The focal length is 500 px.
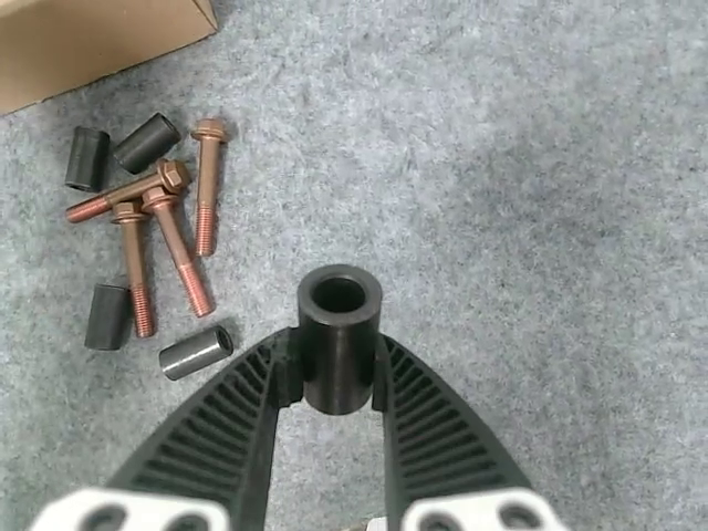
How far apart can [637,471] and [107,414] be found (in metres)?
0.28

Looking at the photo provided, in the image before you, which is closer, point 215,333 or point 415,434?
point 415,434

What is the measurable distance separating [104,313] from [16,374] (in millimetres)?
73

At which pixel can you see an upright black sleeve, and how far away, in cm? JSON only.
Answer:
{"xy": [340, 333], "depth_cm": 11.1}

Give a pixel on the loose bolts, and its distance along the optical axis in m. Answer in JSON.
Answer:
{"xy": [167, 237], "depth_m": 0.272}

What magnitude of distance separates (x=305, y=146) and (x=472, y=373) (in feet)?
0.50

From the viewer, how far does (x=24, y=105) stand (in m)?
0.30

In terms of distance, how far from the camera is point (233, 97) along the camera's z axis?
11.37 inches

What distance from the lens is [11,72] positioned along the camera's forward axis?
266mm

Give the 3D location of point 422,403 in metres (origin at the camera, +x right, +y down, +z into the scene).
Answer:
(0.012, 0.029, 0.106)

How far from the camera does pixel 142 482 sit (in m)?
0.08

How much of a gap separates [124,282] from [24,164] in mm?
99

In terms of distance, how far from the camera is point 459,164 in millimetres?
269

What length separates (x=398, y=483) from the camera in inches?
3.30

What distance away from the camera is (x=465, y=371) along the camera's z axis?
25.7cm

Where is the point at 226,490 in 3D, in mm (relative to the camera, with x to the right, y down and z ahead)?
(-22, 36, 80)

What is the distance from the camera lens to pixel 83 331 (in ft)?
0.93

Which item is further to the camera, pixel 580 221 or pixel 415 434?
pixel 580 221

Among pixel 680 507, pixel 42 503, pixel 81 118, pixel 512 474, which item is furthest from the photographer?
pixel 81 118
